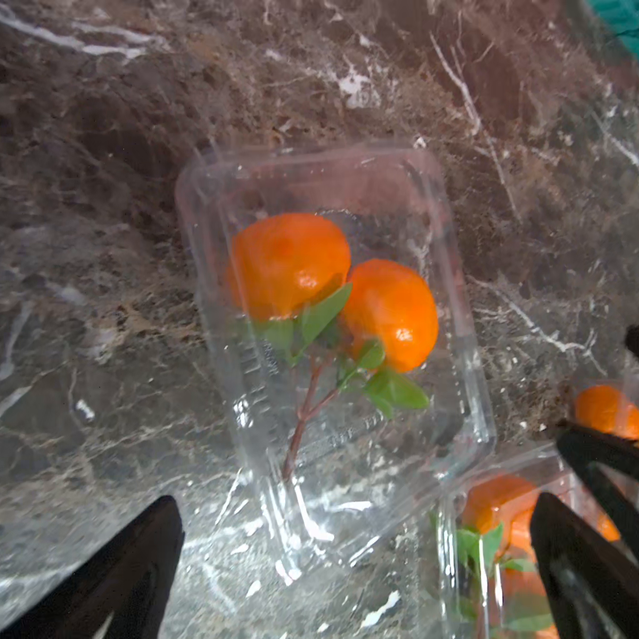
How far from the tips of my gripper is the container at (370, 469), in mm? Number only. 151
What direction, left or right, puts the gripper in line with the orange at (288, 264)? left
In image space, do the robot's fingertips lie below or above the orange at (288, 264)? below
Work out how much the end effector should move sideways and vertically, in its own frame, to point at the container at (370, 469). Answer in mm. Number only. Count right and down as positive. 12, 107
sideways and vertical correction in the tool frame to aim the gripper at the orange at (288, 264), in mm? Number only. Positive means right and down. -27, -35
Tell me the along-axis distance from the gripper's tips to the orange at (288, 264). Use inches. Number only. 3.3
